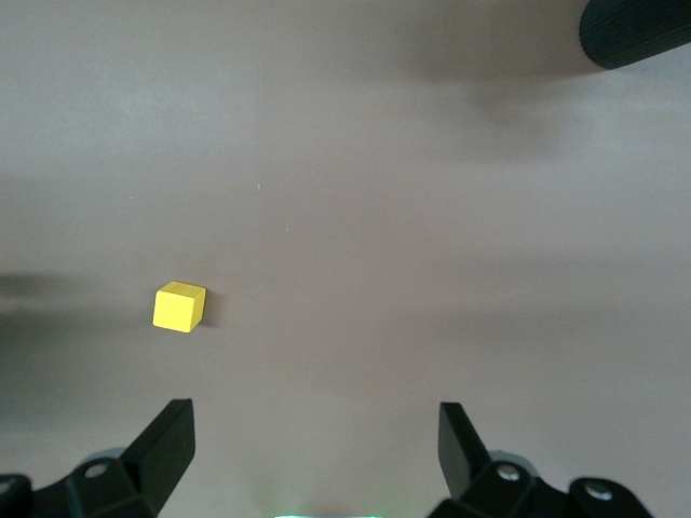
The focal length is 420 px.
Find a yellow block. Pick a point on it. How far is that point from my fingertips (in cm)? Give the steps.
Where the fingertips would meet: pixel (320, 412), depth ≈ 16.4 cm
Yellow block: pixel (178, 308), depth ≈ 53.9 cm
Ahead = object depth − fingertip depth = 53.9 − 16.4 = 37.5 cm
Right of the fingertips ≈ -20.8 cm
Down from the fingertips ≈ 0.2 cm
Straight-line distance = √(ahead² + right² + down²) = √(37.5² + (-20.8)² + 0.2²) = 42.9 cm
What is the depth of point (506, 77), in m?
0.521
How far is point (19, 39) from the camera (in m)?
0.512
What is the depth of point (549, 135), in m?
0.537
